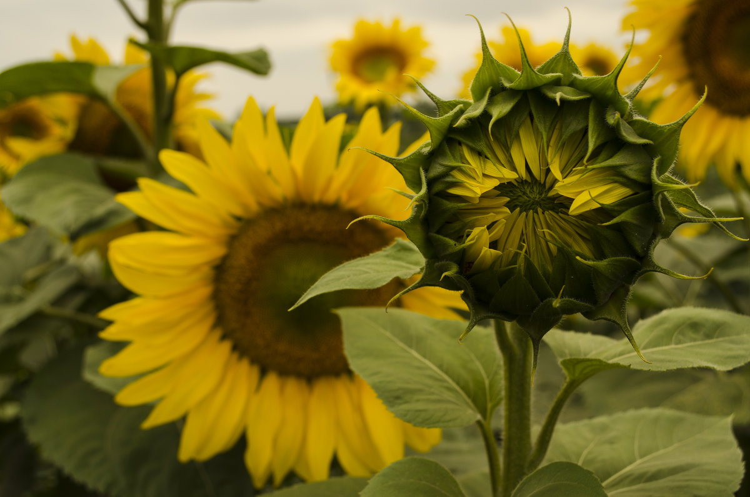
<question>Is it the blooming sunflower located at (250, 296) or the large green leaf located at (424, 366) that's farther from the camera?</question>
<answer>The blooming sunflower.</answer>
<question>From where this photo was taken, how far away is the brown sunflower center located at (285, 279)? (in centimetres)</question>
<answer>63.0 centimetres.</answer>
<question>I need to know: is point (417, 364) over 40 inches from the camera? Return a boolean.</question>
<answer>False</answer>
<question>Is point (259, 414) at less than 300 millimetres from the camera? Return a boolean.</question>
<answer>False</answer>
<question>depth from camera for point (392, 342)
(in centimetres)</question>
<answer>48.6 centimetres.</answer>
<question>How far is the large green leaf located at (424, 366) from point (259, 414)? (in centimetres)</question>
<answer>17.1 centimetres.</answer>
